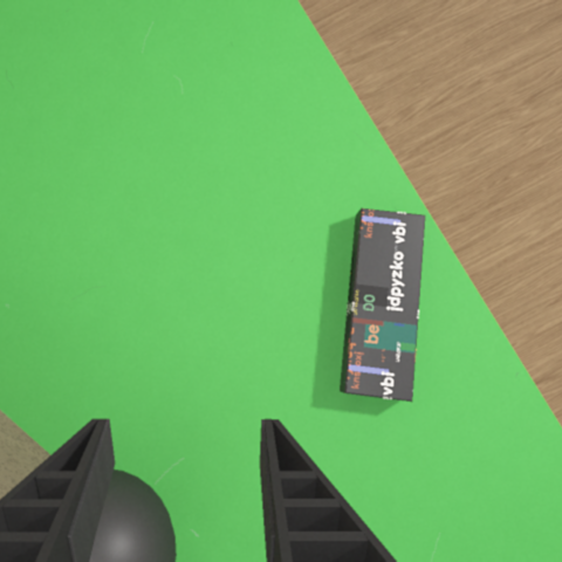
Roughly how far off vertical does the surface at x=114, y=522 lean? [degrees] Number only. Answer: 40
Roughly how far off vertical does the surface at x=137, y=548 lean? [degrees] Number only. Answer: 40
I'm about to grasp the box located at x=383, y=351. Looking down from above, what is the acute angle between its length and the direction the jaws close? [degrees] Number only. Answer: 83
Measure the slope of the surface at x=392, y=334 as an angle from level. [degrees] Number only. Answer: 0
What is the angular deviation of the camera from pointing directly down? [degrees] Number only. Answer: 9
